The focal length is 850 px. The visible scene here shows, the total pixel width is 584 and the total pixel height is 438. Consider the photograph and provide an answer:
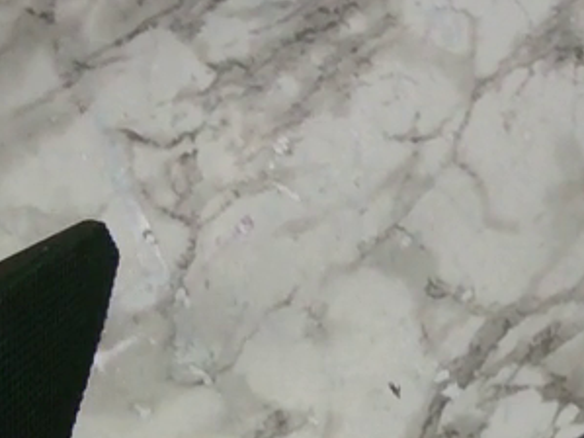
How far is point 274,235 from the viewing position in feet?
1.107

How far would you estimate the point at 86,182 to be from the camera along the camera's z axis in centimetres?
29.9

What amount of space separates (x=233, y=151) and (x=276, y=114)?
0.89 inches

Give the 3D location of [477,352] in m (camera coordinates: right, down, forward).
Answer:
(0.088, 0.062, 0.399)

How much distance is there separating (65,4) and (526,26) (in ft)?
0.688

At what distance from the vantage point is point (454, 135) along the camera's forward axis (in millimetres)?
372

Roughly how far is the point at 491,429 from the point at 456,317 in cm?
6.2

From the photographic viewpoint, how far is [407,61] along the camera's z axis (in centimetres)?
35.4

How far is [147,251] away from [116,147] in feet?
0.128

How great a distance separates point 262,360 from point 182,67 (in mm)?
119

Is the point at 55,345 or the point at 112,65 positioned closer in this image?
the point at 55,345

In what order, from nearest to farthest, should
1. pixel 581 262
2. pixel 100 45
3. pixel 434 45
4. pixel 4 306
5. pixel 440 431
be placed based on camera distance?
pixel 4 306
pixel 100 45
pixel 434 45
pixel 440 431
pixel 581 262

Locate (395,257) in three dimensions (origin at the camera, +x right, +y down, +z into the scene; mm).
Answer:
(45, 16, 367)

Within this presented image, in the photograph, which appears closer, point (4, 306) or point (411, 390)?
point (4, 306)

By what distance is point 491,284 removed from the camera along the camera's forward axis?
396 millimetres

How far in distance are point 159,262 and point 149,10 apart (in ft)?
0.295

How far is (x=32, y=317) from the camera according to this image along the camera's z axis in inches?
4.76

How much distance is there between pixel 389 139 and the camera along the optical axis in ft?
1.169

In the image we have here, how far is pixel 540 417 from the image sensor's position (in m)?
0.426

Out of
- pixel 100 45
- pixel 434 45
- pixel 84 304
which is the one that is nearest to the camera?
pixel 84 304

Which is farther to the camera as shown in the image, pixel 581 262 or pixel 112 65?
pixel 581 262

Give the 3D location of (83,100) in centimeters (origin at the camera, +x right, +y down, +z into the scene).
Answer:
(-7.0, -4.1, 29.4)

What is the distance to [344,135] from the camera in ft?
1.133
